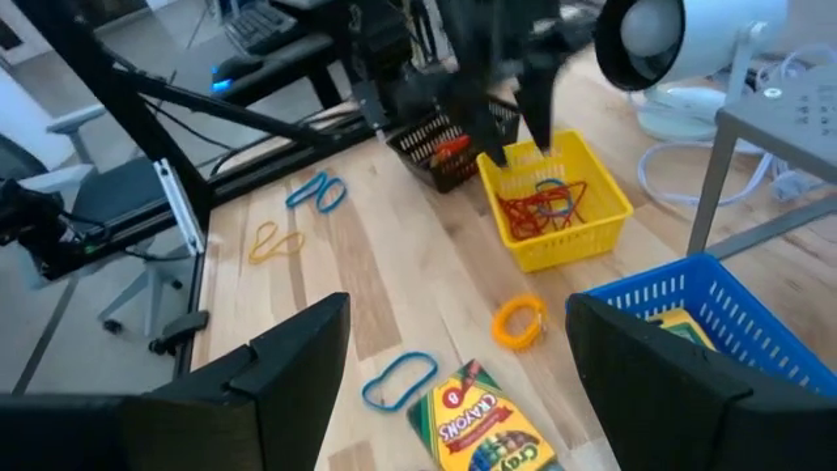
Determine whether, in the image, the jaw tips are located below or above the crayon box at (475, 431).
In the image, the jaw tips are above the crayon box at (475, 431).
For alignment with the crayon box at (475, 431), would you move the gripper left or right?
The crayon box at (475, 431)? right.
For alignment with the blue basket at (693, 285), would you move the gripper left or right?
The blue basket at (693, 285)? right.
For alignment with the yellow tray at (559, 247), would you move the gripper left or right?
The yellow tray at (559, 247)? right.
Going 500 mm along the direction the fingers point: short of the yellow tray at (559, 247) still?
no
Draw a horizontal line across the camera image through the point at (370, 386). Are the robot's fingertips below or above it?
The robot's fingertips appear above the point at (370, 386) in the camera image.
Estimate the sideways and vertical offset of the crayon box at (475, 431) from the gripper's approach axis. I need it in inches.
The sideways and vertical offset from the gripper's axis to the crayon box at (475, 431) is 1.3 in right and 7.6 in down.
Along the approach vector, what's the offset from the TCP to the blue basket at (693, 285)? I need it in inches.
The blue basket at (693, 285) is 7.5 in ahead.
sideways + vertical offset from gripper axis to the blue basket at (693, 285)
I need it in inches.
The gripper should go 7.8 in right and 3.6 in down.
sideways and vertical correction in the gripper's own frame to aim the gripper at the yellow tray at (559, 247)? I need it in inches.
The in-plane displacement from the gripper axis to the yellow tray at (559, 247) amounts to 4.7 in right and 3.6 in down.
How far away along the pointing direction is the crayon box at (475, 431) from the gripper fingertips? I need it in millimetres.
Roughly 151 mm.
